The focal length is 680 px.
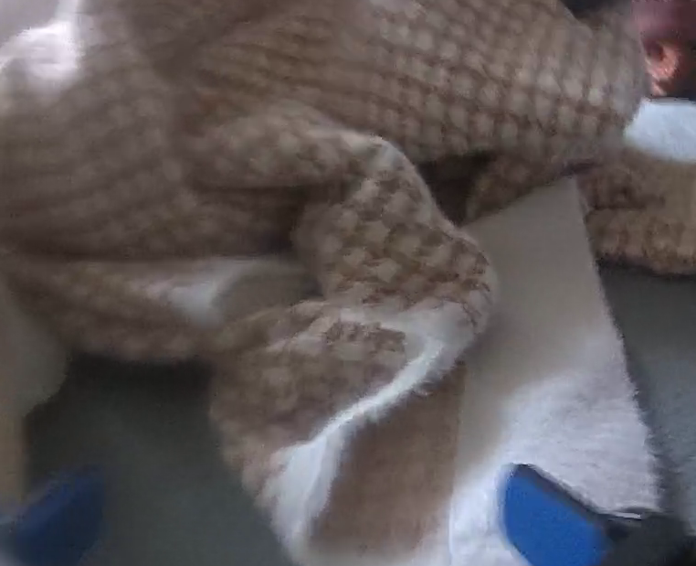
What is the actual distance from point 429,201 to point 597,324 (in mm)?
81

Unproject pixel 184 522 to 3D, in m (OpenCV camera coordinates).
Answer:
(-0.052, 0.077, 0.208)

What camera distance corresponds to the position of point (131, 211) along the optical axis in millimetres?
255

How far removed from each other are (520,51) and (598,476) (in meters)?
0.186

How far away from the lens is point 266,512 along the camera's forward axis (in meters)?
0.209

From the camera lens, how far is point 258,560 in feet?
0.637

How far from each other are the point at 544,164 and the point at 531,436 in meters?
0.145

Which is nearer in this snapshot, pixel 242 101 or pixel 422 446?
pixel 422 446

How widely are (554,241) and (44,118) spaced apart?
221 mm

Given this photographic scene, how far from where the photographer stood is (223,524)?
0.675ft

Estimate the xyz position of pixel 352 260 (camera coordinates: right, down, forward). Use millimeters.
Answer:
(2, -8, 255)

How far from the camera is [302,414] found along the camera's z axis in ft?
0.739

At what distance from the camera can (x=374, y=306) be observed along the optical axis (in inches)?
9.54

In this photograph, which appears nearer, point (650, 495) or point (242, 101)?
point (650, 495)

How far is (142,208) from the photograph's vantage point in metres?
0.255

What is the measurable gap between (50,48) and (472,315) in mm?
208

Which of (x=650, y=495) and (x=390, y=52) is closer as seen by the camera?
(x=650, y=495)

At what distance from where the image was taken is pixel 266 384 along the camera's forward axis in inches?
9.02

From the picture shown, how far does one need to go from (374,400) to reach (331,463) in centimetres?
2.4

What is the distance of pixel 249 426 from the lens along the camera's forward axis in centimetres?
23.4

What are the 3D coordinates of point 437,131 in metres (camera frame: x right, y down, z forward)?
(0.038, -0.064, 0.285)
